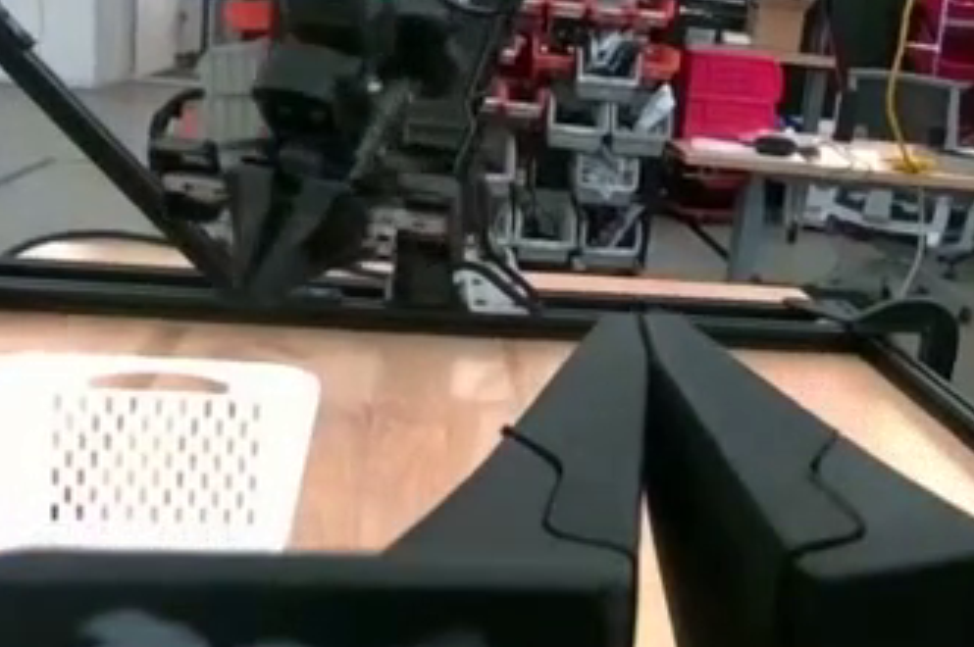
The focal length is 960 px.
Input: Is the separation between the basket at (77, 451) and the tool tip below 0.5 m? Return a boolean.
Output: true
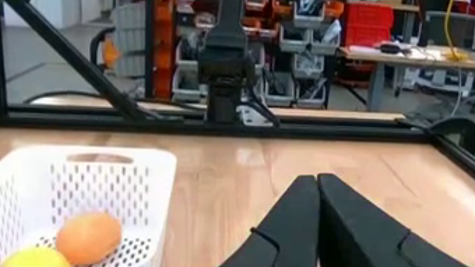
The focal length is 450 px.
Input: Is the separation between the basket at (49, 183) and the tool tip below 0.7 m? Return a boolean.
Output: true
